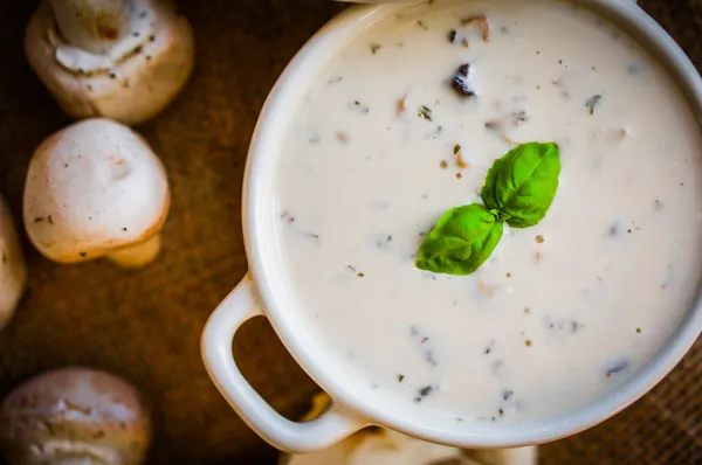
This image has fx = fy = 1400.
The longest measurement of the green basil leaf seen at x=460, y=241 is around 0.023m.
The bowl handle seen at x=247, y=394 has a depth from the camera of 0.371m.
Taking depth into account, the whole white mushroom seen at x=96, y=195 and the basil sprig seen at x=502, y=205 are 0.125m apart.
The width across the green basil leaf seen at x=460, y=241 works out to 0.016m.
Going straight from the mushroom stem seen at x=137, y=252 to the bowl handle seen at x=247, y=394 covers 0.089m.
The longest visible dimension of the bowl handle seen at x=247, y=394 is 0.045m.
Out of the green basil leaf seen at x=460, y=241 and the mushroom stem seen at x=137, y=252, closest to the camera is the green basil leaf.
